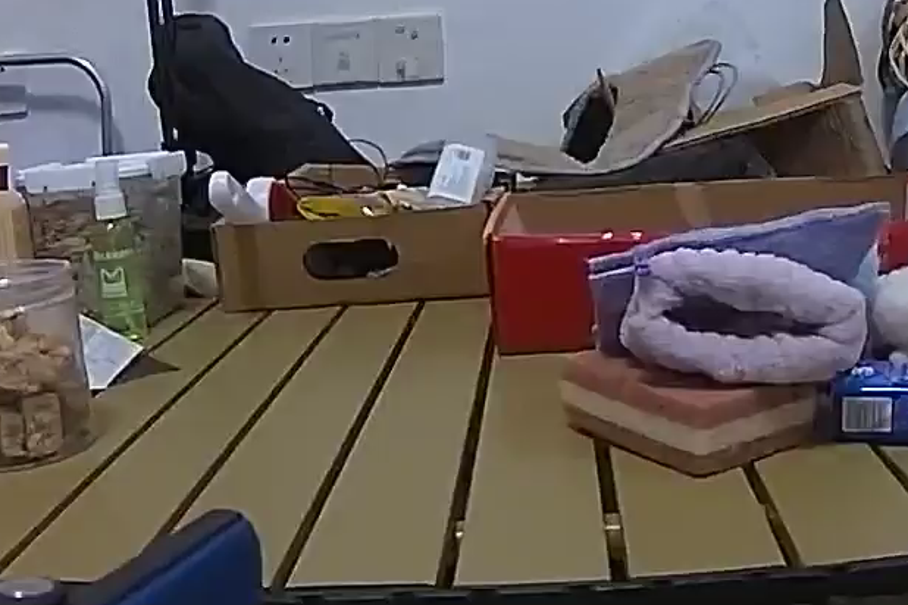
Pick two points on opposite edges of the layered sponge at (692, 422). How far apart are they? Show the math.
Physical span ≈ 11.6 cm
Edge pixels: (561, 402), (813, 441)
Span in pixels = sqrt((813 - 561)^2 + (441 - 402)^2) = 255 px
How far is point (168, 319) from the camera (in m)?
0.79
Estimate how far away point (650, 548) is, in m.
0.38
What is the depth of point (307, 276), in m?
0.81
